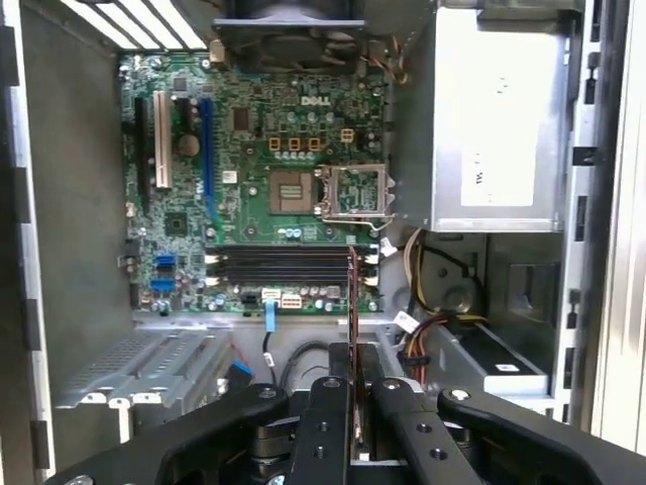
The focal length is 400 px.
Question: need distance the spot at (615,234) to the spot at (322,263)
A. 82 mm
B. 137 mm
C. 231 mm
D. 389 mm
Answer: C.

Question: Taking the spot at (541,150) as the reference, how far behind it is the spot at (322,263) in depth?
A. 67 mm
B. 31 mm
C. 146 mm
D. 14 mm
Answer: C.

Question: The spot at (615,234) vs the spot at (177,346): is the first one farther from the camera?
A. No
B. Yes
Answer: A.

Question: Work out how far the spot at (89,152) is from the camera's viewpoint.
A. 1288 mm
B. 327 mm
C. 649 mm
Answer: B.

